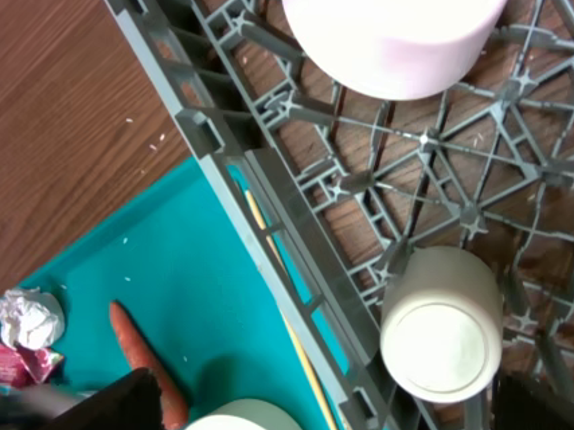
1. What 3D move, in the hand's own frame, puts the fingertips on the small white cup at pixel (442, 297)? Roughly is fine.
right: 0.05 m, down: 0.04 m, forward: 0.10 m
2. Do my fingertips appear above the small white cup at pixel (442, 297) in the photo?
no
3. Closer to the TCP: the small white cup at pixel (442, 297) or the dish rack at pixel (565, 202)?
the small white cup
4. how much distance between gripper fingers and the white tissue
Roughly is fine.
roughly 0.40 m
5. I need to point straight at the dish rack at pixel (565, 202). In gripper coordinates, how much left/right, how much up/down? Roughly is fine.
right: 0.15 m, down: 0.03 m
